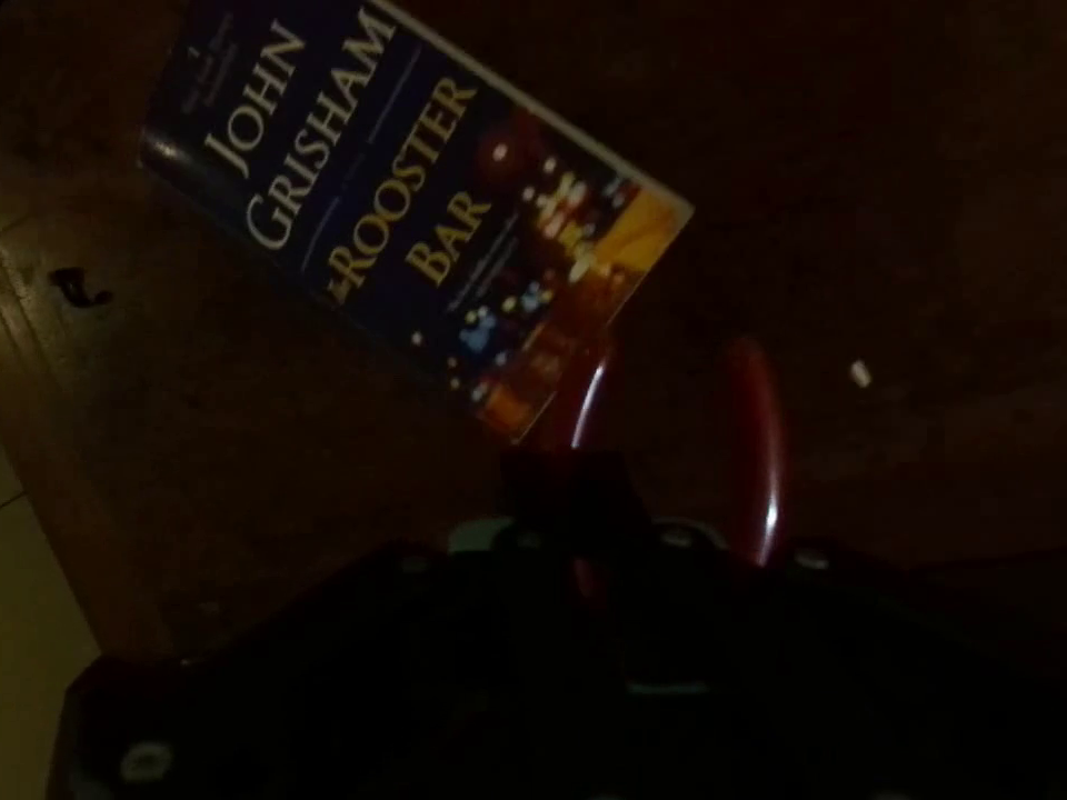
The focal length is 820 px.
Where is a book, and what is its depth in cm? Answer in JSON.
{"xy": [438, 207], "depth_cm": 28.6}
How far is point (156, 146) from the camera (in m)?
0.326
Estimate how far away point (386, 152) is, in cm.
28.7
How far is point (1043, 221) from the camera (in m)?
0.244
